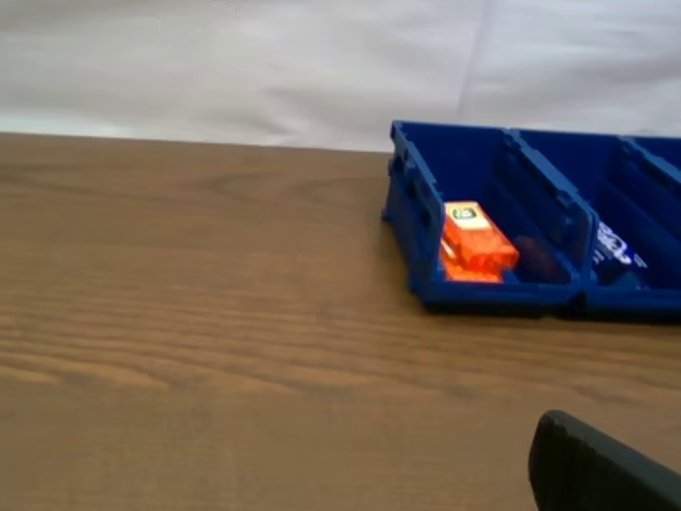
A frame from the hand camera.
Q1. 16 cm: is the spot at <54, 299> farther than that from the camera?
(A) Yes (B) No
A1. (A) Yes

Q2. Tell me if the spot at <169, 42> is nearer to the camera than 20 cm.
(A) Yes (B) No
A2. (B) No

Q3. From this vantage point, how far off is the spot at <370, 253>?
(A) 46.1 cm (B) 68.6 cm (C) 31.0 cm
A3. (A) 46.1 cm

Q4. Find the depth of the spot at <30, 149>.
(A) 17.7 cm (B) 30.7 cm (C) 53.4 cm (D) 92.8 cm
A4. (C) 53.4 cm

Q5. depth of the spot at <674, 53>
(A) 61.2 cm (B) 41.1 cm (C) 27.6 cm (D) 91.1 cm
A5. (A) 61.2 cm

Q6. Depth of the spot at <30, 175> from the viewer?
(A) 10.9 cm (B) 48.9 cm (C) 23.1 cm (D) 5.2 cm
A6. (B) 48.9 cm

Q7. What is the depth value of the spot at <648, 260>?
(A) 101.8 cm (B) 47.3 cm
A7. (B) 47.3 cm

